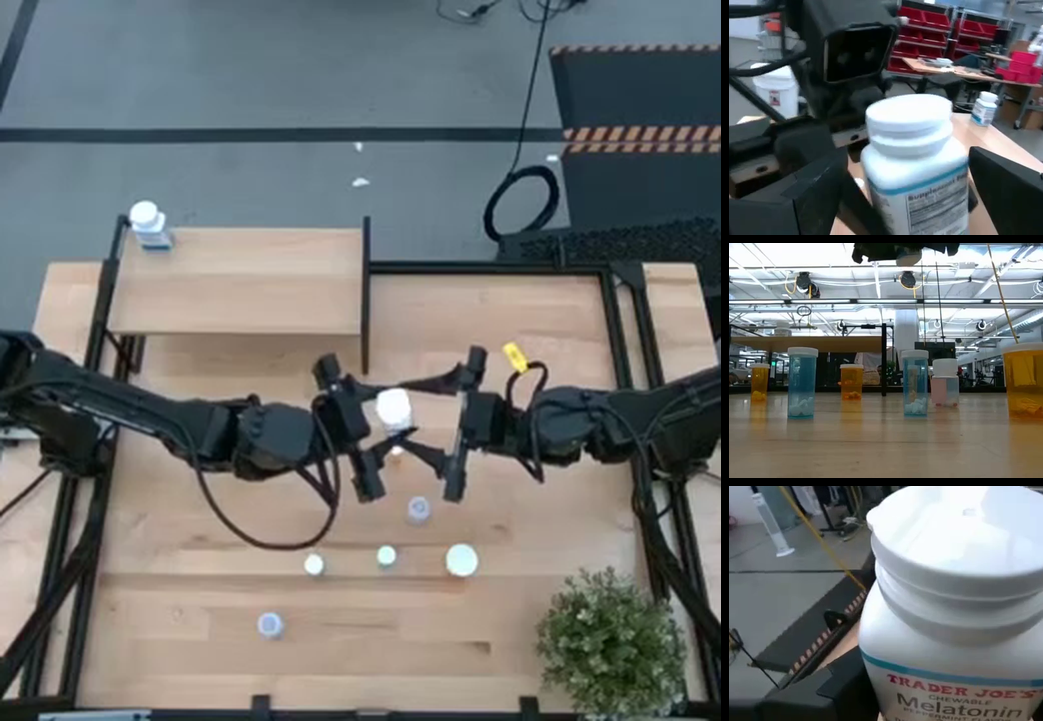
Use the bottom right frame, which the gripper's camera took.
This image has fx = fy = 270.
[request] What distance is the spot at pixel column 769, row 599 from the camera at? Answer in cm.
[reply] The depth is 316.0 cm.
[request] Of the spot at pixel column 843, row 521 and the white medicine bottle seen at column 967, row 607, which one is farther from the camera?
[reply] The spot at pixel column 843, row 521 is further away.
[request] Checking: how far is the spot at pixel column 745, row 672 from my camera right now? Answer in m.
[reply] Somewhere near 2.137 m.
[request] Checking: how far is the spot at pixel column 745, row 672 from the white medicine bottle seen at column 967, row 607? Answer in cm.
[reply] Close to 238.5 cm.
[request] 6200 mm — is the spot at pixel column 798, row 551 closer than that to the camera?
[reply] yes
